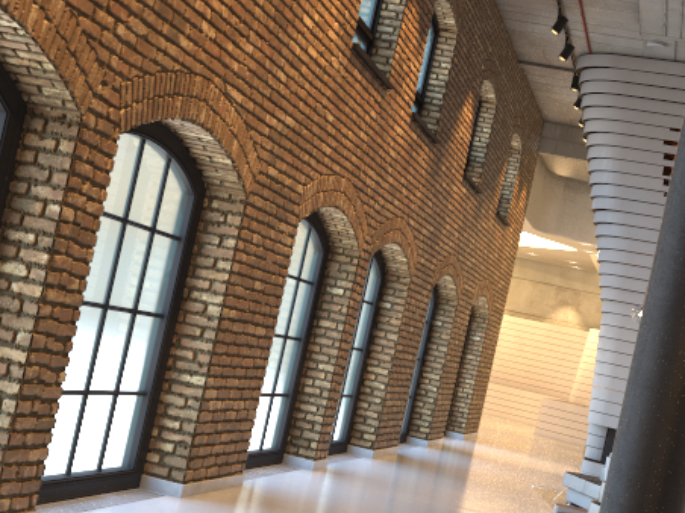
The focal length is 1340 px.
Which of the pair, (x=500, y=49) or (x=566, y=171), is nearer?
(x=500, y=49)

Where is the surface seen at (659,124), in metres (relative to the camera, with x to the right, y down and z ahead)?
(4.48, -1.85, 18.89)

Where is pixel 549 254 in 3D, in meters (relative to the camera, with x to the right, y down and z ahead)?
(5.73, -0.03, 36.96)

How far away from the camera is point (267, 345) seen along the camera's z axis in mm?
10927

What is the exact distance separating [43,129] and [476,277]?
14.8 metres

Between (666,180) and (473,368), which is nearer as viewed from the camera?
(666,180)

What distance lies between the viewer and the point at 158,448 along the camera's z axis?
9667 millimetres

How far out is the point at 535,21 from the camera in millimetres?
18426

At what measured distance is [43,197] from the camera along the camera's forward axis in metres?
6.96

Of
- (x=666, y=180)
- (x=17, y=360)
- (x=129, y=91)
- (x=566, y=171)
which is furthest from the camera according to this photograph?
(x=566, y=171)

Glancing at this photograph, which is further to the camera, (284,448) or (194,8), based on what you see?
(284,448)

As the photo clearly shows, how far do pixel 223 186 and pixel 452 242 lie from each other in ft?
29.6

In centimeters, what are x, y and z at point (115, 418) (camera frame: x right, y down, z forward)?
(-155, 111, 915)

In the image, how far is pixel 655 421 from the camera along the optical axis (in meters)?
5.98

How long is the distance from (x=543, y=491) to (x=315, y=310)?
503 centimetres

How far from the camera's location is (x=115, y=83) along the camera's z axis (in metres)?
7.25

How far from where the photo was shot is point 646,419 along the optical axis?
5996 millimetres

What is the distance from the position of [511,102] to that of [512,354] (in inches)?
697

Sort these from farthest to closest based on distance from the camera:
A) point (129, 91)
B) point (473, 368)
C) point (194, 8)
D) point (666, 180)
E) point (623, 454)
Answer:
point (473, 368), point (666, 180), point (194, 8), point (129, 91), point (623, 454)

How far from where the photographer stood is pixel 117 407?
9.13 m

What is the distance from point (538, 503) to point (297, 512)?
5.56 metres

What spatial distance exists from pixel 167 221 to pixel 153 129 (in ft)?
2.93

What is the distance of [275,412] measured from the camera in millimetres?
12934
